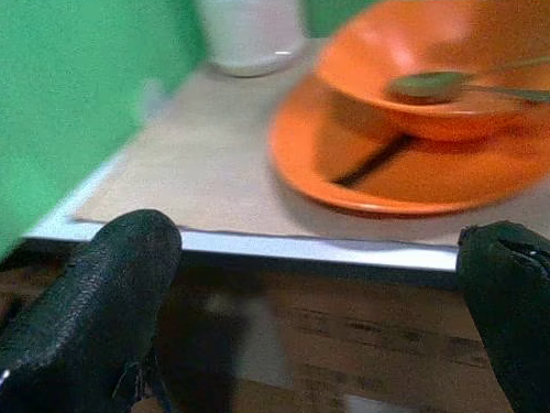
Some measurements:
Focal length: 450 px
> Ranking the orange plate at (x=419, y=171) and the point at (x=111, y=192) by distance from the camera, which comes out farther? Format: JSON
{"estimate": "point at (x=111, y=192)"}
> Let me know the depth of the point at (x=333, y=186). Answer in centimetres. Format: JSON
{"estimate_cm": 29.1}
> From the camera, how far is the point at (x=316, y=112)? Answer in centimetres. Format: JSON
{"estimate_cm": 36.0}
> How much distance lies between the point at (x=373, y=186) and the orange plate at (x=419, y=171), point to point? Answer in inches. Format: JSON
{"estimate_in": 1.3}
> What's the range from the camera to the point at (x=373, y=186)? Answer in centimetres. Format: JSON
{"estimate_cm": 29.1}
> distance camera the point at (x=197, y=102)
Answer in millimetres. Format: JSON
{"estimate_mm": 426}
